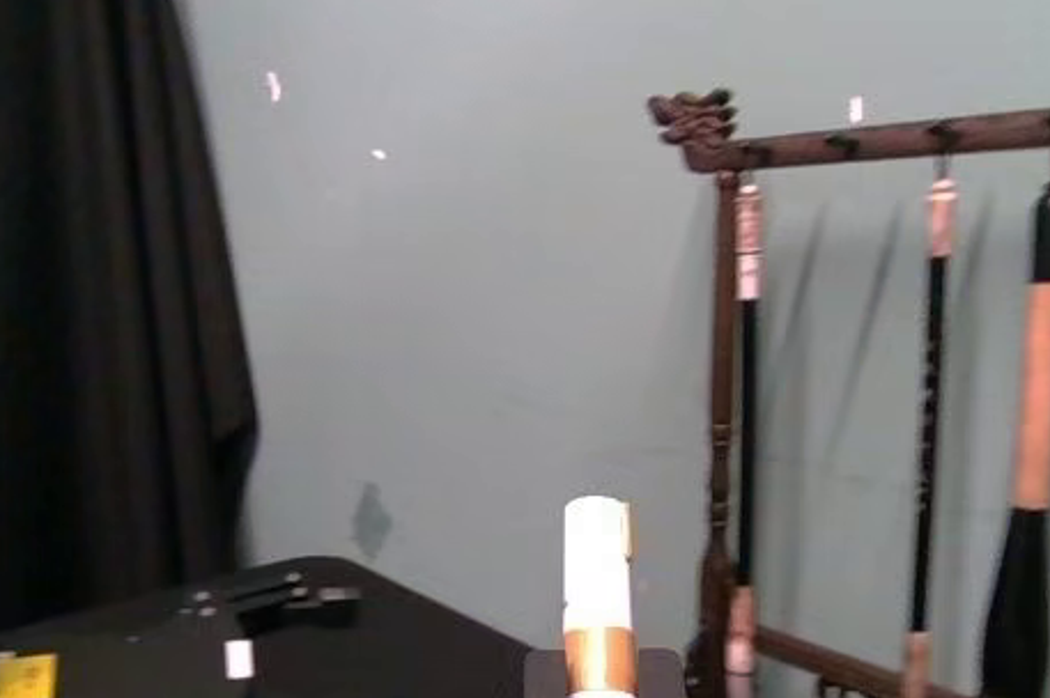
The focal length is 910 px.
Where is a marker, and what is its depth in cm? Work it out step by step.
Pixel: (598, 595)
Edges: (569, 678), (638, 676)
Span in the image = sqrt((638 - 569)**2 + (678 - 676)**2) = 69 px
Physical span ~ 1.2 cm
Distance from the camera = focal length * physical span / span in the image = 910 * 1.2 / 69 = 15.8 cm
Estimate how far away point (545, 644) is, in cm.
65.6
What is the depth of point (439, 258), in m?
0.701
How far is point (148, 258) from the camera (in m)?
0.914
